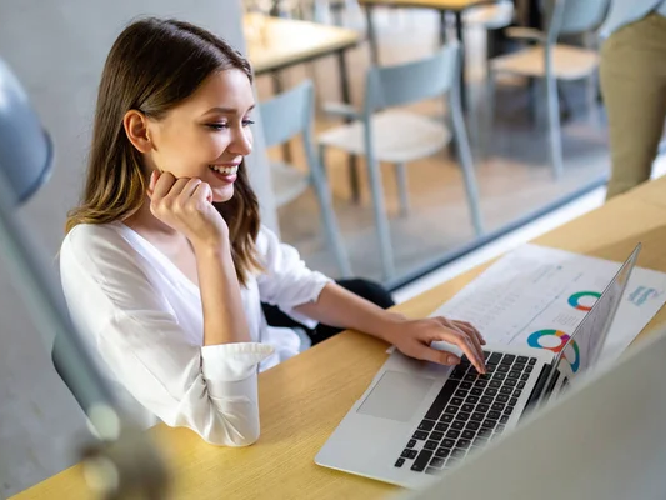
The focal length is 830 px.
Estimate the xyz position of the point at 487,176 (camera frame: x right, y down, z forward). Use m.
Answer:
(0.69, -0.32, 3.68)

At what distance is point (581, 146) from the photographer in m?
3.90

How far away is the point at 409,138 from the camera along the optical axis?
3.07m

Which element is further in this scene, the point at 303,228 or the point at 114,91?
the point at 303,228

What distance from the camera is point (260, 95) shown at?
457 cm

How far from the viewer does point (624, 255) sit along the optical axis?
1.43 meters

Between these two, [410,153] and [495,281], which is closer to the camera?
[495,281]

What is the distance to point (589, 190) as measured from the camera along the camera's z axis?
3419mm

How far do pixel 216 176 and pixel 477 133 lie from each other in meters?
3.09

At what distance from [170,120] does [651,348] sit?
81 cm

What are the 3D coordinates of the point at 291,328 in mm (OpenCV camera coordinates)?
(-80, 151, 1619)

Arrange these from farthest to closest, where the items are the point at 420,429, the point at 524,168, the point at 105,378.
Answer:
the point at 524,168 > the point at 420,429 > the point at 105,378

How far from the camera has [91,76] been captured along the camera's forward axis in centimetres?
199

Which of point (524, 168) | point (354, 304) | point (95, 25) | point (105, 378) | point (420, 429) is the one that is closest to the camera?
point (105, 378)

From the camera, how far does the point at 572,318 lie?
128cm

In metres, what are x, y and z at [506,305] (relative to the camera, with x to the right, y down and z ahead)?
(0.28, 0.09, 1.34)

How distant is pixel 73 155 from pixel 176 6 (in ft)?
1.44

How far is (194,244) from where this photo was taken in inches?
45.3

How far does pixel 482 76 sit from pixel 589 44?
668mm

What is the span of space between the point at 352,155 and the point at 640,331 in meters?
2.51

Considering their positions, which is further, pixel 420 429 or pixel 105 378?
pixel 420 429

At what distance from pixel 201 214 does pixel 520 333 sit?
509mm

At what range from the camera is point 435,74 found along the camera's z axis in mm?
2844
